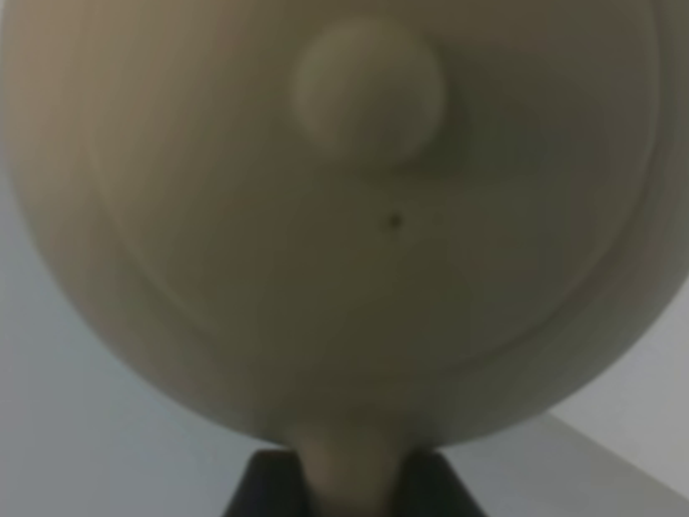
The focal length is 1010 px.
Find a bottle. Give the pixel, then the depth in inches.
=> not found
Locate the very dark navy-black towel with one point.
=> very dark navy-black towel not visible
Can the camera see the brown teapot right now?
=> yes
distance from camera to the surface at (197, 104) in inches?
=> roughly 3.5 in
